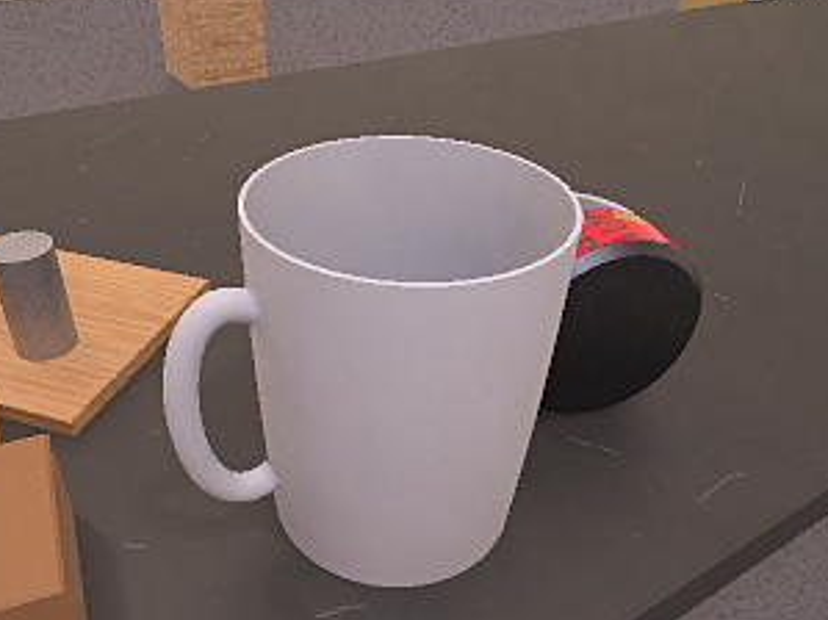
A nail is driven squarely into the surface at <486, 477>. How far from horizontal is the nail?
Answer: 3 degrees
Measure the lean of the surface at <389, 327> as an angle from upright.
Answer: 0 degrees
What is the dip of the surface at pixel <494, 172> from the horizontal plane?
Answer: 90 degrees
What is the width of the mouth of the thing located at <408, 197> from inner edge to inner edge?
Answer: 95mm
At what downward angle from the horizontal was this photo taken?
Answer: 33 degrees
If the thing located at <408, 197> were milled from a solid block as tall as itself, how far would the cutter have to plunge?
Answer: 117mm
